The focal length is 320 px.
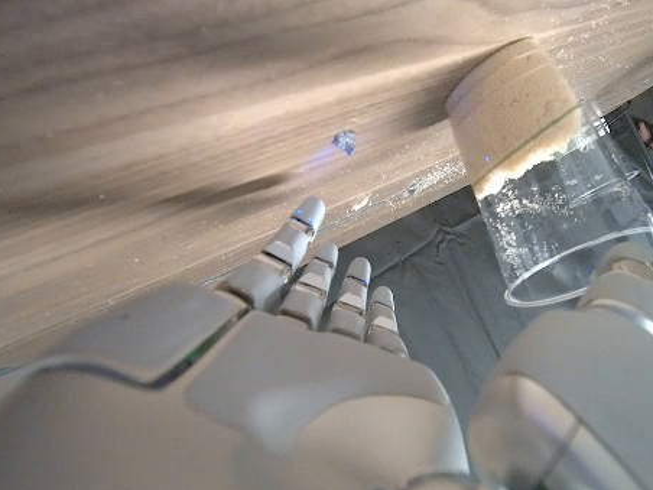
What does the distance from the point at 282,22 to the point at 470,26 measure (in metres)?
0.087

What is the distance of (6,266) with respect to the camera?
0.152 m

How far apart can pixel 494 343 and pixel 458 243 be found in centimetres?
23.4

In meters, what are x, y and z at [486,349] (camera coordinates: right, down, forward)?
(0.371, 0.224, 0.683)

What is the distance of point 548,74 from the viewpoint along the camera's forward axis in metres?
0.155

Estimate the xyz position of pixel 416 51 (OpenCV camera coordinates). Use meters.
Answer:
(0.038, -0.073, 0.130)

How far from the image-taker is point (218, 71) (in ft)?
0.328

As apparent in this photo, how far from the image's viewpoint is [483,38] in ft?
0.469

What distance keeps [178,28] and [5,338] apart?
24.2cm

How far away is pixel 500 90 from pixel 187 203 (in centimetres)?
16.8

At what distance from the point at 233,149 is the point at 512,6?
130 millimetres

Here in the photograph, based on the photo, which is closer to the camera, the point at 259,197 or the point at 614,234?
the point at 614,234

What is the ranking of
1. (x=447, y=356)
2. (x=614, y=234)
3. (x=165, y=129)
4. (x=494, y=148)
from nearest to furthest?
(x=165, y=129), (x=614, y=234), (x=494, y=148), (x=447, y=356)

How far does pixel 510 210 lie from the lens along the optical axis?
16.4 cm

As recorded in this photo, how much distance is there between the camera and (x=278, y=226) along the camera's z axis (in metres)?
0.288

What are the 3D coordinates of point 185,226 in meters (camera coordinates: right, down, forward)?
(-0.075, -0.009, 0.196)

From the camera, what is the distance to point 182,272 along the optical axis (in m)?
0.283

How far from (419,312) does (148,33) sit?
0.668 m

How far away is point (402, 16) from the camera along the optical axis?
0.356ft

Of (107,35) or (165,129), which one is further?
(165,129)

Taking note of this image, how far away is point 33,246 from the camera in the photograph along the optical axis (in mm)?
146

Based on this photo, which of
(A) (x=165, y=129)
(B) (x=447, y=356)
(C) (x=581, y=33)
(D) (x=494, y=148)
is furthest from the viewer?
(B) (x=447, y=356)

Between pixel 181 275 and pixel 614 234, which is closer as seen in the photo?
pixel 614 234
